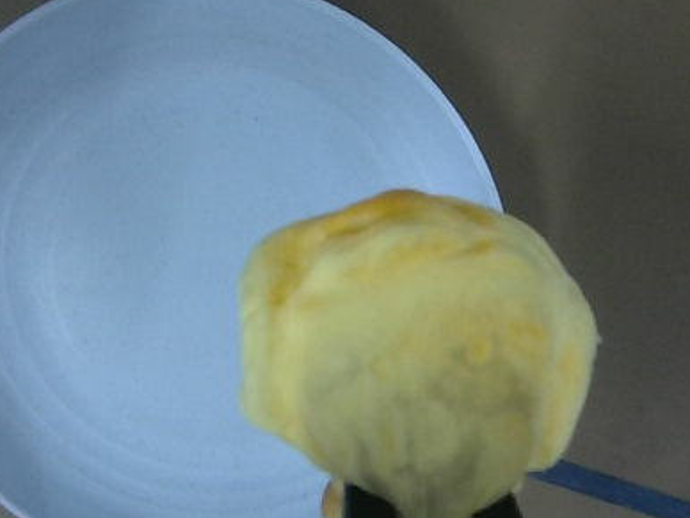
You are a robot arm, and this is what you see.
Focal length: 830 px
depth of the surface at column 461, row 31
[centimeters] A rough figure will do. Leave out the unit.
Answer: 27
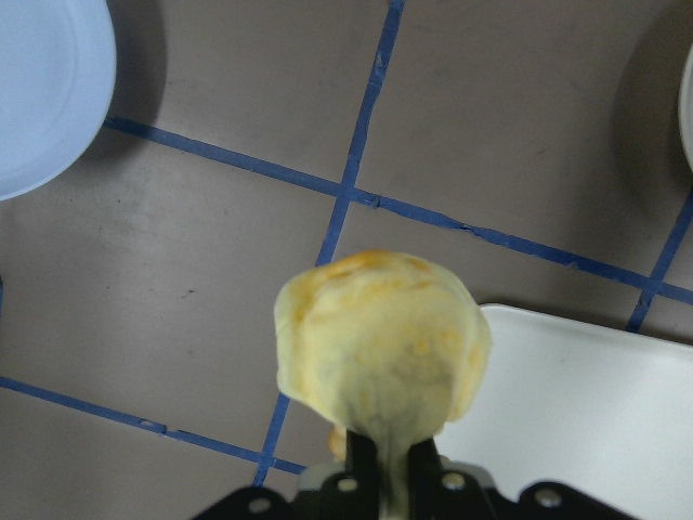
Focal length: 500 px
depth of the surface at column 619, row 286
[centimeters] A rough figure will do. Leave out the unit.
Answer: 37
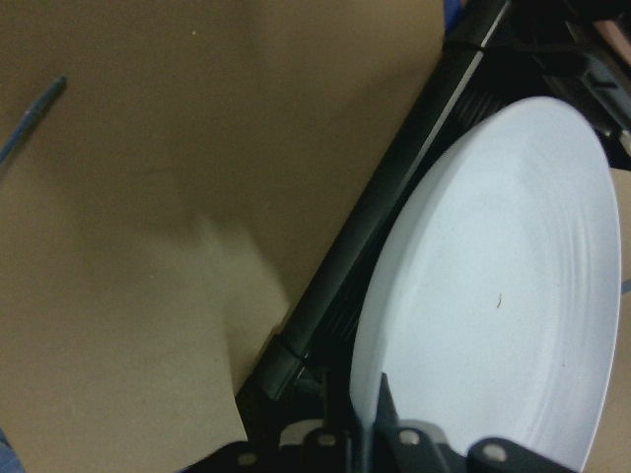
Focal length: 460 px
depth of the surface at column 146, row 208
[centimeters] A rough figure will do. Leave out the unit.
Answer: 19
